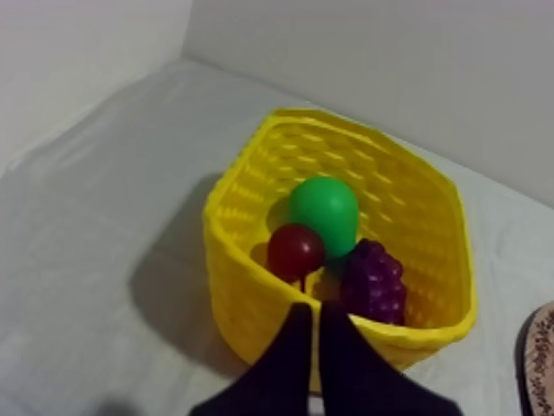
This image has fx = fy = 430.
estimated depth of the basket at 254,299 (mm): 237
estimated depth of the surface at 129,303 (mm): 316
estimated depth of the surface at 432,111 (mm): 606
